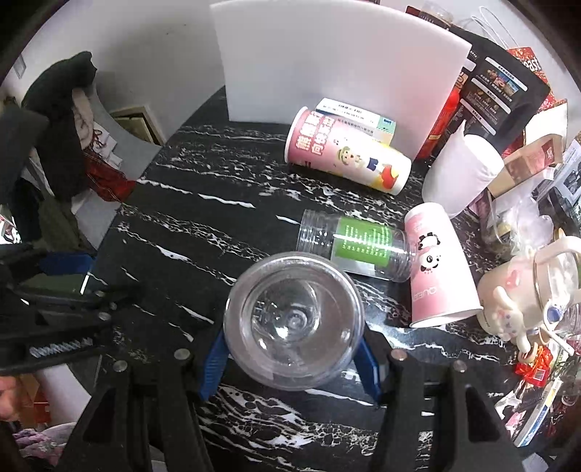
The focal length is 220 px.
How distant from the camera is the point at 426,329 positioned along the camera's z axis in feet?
0.755

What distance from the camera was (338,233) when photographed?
216 mm

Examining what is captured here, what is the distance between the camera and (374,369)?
7.0 centimetres

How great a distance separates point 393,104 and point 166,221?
1.228 ft

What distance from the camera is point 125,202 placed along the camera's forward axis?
312 mm

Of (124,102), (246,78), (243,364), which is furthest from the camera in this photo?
(124,102)

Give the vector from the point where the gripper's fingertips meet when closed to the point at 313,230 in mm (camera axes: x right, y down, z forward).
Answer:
(23, -57, 91)

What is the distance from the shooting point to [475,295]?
0.163 m

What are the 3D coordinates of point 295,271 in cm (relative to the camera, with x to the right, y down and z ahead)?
(0.2, 0.9, 9.3)

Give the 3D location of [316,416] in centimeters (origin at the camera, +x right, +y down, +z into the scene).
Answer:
(3.1, 18.5, 19.8)

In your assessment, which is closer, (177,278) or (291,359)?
(291,359)

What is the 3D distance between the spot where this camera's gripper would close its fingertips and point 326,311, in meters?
0.044

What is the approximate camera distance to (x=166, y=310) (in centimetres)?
24.5

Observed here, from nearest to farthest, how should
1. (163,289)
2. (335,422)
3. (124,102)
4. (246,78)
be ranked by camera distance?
(335,422) < (163,289) < (246,78) < (124,102)

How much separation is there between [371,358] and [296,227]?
0.731 feet

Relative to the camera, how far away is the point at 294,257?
9.5cm

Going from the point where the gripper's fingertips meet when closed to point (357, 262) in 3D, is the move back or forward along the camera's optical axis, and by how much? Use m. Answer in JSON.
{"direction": "forward", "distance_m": 0.089}

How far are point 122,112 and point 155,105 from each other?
0.814ft

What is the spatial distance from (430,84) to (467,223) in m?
0.232

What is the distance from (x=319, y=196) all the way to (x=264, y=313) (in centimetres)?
24.2

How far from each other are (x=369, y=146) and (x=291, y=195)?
0.127 m

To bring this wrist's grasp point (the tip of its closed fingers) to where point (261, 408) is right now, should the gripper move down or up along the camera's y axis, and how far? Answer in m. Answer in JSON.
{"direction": "down", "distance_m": 0.139}

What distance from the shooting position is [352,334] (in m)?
0.087

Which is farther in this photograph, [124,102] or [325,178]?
[124,102]

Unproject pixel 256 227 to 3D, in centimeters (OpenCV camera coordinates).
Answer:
(-4.2, -3.0, 28.6)

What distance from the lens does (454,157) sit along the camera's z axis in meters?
0.211

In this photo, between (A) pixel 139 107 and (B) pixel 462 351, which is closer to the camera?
(B) pixel 462 351
